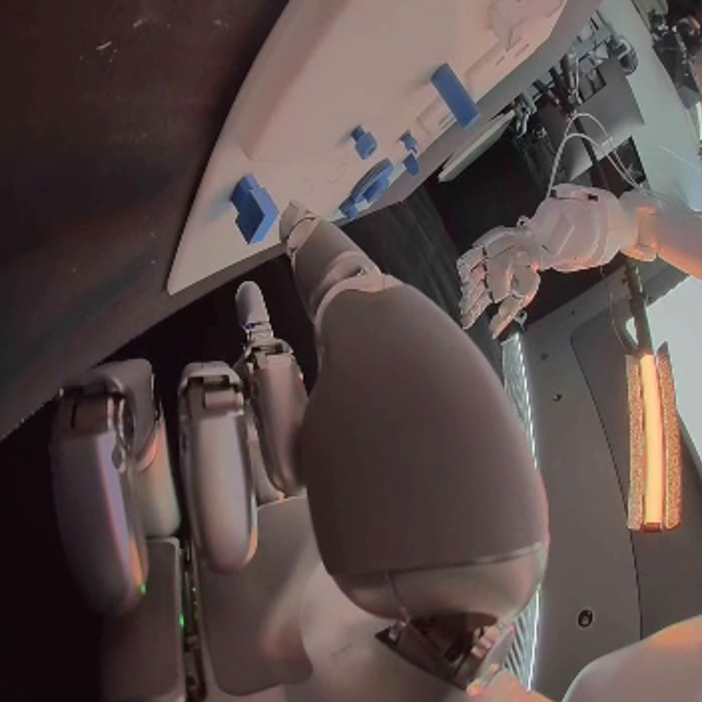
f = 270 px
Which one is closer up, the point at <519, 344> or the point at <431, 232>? The point at <431, 232>.
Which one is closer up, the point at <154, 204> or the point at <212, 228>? The point at <154, 204>.
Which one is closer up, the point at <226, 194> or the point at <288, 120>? The point at <288, 120>.
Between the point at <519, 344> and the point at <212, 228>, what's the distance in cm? 358.4 cm.
